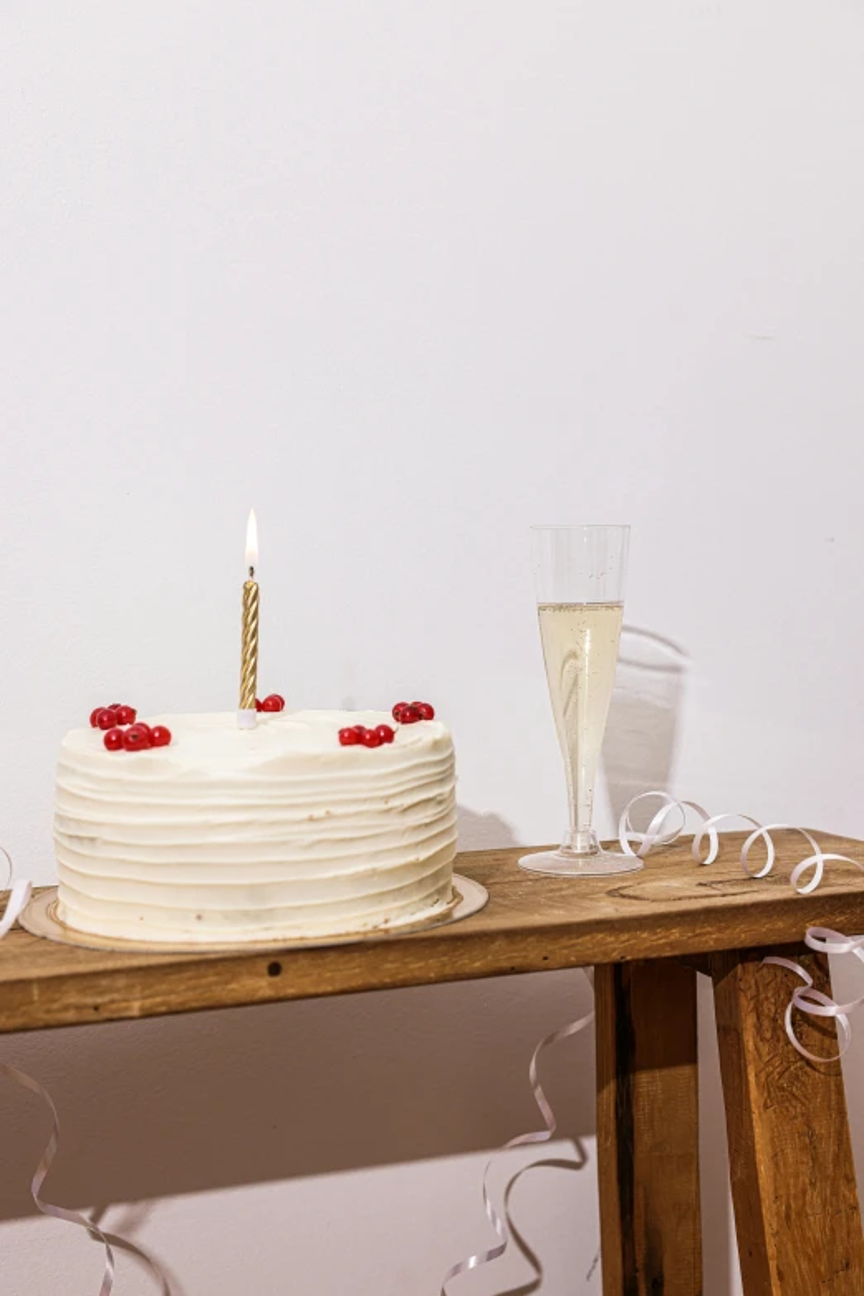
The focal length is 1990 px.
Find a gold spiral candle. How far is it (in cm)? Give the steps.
Position in the image: (250, 629)
Edges: (247, 727), (252, 508)
Size in pixels = √((252 − 247)² + (727 − 508)²) = 219 px
Physical size ≈ 10.7 cm
Depth = focal length × physical size ÷ size in pixels = 1990 × 10.7 ÷ 219 = 97.2 cm
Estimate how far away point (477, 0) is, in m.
1.248
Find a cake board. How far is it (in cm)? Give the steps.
Position in the image: (88, 940)
Edges: (25, 931), (482, 907)
Size in pixels = √((482 − 25)² + (931 − 907)²) = 458 px
Physical size ≈ 22.4 cm
Depth = focal length × physical size ÷ size in pixels = 1990 × 22.4 ÷ 458 = 97.3 cm
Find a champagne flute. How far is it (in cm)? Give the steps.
Position in the image: (580, 672)
Edges: (580, 527), (580, 874)
Size in pixels = 874 − 527 = 347 px
Physical size ≈ 18.9 cm
Depth = focal length × physical size ÷ size in pixels = 1990 × 18.9 ÷ 347 = 108.4 cm
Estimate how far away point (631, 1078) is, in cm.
117.8
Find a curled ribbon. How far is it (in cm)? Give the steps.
Position in the image: (714, 840)
Edges: (621, 816), (863, 869)
Size in pixels = √((863 − 621)² + (869 − 816)²) = 248 px
Physical size ≈ 14.0 cm
Depth = focal length × physical size ÷ size in pixels = 1990 × 14.0 ÷ 248 = 112.3 cm
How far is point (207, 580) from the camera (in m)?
1.174
